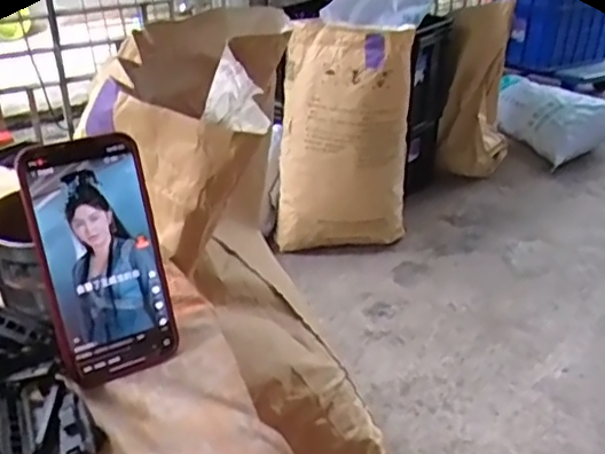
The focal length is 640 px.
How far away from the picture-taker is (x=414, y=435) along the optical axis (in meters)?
1.283

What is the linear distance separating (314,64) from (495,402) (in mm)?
803

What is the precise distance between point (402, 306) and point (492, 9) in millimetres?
664

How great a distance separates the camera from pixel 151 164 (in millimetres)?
562

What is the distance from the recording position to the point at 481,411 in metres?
1.328

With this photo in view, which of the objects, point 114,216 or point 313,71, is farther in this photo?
point 313,71

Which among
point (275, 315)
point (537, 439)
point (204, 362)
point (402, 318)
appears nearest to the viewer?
point (204, 362)

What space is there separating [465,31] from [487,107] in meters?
0.174

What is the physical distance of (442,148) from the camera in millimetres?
1524

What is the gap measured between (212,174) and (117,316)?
16.2 cm

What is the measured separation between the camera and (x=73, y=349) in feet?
1.377

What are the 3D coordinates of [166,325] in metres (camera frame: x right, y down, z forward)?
(-0.094, 0.068, 0.447)

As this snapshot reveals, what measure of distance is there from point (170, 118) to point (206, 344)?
19.3 centimetres

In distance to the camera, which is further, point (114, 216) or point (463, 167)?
point (463, 167)

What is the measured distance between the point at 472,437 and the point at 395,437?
0.521ft

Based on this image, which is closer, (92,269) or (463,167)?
(92,269)

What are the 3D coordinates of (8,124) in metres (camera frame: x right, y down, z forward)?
(-0.899, -0.314, 1.964)

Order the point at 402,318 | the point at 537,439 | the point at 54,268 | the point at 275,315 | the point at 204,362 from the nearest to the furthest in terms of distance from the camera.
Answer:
the point at 54,268, the point at 204,362, the point at 275,315, the point at 537,439, the point at 402,318

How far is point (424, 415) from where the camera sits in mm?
1317

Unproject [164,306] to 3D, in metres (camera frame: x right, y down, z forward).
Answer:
(-0.096, 0.055, 0.445)

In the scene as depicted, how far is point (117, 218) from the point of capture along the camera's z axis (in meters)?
0.423

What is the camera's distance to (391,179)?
4.767 feet

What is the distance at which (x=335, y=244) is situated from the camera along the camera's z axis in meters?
1.627
